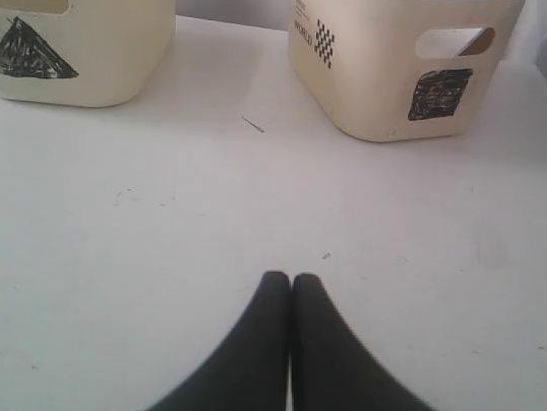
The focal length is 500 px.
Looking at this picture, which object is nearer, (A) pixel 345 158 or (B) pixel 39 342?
(B) pixel 39 342

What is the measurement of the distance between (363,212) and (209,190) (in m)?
0.121

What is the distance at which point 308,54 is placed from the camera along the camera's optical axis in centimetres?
54.3

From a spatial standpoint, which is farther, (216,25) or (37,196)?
(216,25)

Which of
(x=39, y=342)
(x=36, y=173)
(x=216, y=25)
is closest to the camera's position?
(x=39, y=342)

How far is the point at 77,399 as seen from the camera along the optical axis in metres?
0.275

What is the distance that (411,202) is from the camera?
423 mm

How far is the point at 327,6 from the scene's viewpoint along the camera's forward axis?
1.530ft

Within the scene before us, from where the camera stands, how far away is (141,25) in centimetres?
49.8

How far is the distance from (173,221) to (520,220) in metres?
0.268

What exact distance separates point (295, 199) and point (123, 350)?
0.172 metres

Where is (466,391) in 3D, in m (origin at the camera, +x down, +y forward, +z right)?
(0.101, 0.295, 0.105)

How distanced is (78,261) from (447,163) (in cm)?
31.8

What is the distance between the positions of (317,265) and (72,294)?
154 millimetres

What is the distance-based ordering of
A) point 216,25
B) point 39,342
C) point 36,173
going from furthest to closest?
point 216,25, point 36,173, point 39,342

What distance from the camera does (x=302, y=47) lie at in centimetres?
55.7

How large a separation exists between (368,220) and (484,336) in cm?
11.6

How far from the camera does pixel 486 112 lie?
0.553 meters

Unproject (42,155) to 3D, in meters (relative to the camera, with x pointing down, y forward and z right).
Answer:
(-0.041, 0.427, -0.185)

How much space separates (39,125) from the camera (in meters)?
0.460

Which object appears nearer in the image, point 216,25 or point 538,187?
point 538,187

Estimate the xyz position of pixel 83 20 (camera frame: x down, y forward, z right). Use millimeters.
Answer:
(-150, 426, -154)

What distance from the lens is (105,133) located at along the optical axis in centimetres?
46.0
